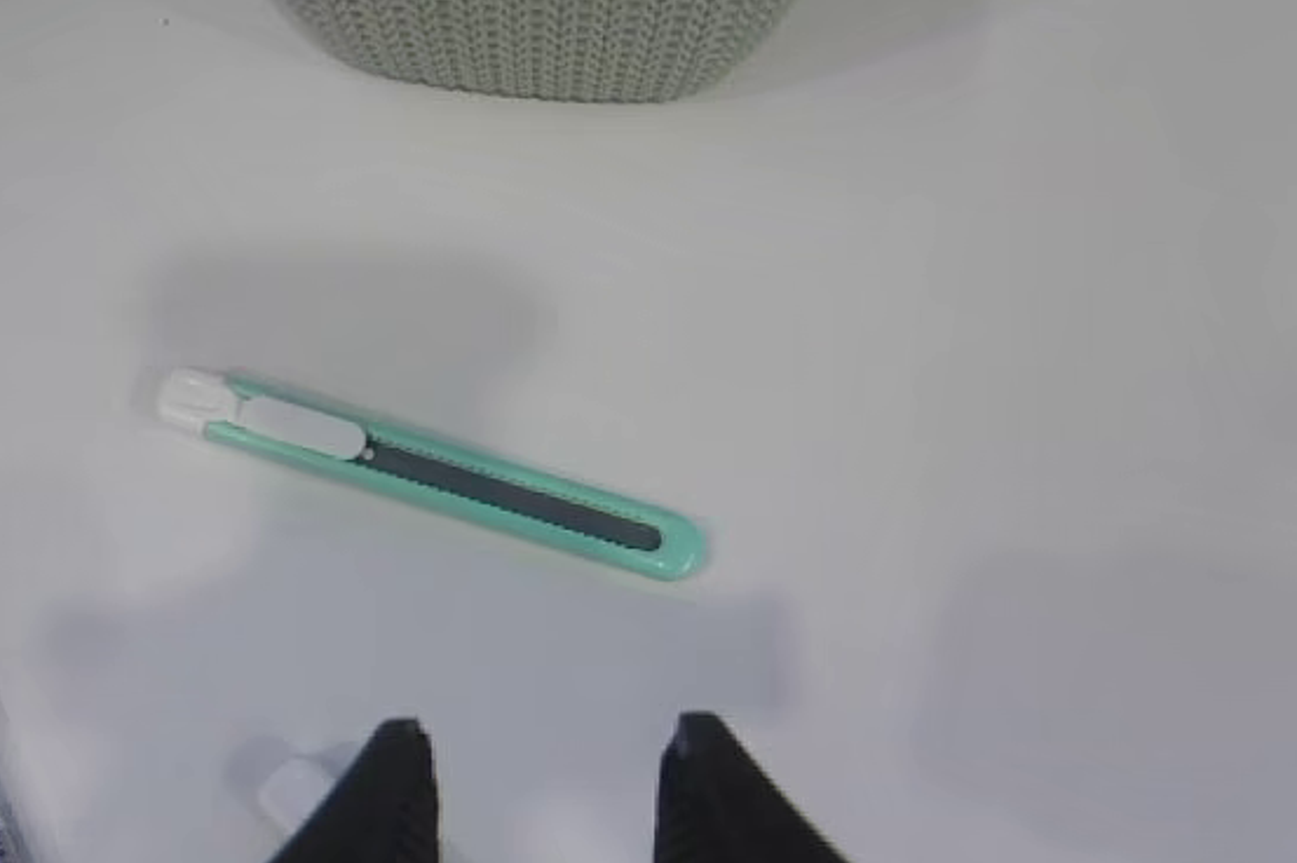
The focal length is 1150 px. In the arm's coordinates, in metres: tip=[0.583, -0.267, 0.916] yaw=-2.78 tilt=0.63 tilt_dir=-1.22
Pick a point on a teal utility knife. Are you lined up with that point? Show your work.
Teal utility knife: pixel (299, 430)
Going straight down, the gripper lands at: (522, 748)
Error right in the picture ≈ -0.050 m
Error up in the picture ≈ 0.071 m
Picture right, in the arm's axes = (cos(yaw), sin(yaw)) = (cos(-2.78), sin(-2.78)) = (-0.935, -0.354)
Picture up, in the arm's axes = (-sin(yaw), cos(yaw)) = (0.354, -0.935)
Move = error right * picture right + error up * picture up = -0.050 * (-0.935, -0.354) + 0.071 * (0.354, -0.935) = (0.072, -0.049) m
Target = tip + move = (0.583, -0.267) + (0.072, -0.049) = (0.655, -0.316) m
Length of the move = sqrt(0.072^2 + (-0.049)^2) = 0.087 m
Lined up (within 0.02 m)? 0.087 >= 0.02, so no
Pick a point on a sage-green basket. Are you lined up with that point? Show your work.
Sage-green basket: pixel (507, 43)
Going straight down, the gripper lands at: (522, 748)
Error right in the picture ≈ -0.003 m
Error up in the picture ≈ 0.162 m
Picture right, in the arm's axes = (cos(yaw), sin(yaw)) = (cos(-2.78), sin(-2.78)) = (-0.935, -0.354)
Picture up, in the arm's axes = (-sin(yaw), cos(yaw)) = (0.354, -0.935)
Move = error right * picture right + error up * picture up = -0.003 * (-0.935, -0.354) + 0.162 * (0.354, -0.935) = (0.060, -0.150) m
Target = tip + move = (0.583, -0.267) + (0.060, -0.150) = (0.643, -0.417) m
Length of the move = sqrt(0.060^2 + (-0.150)^2) = 0.162 m
Lined up (within 0.02 m)? 0.162 >= 0.02, so no
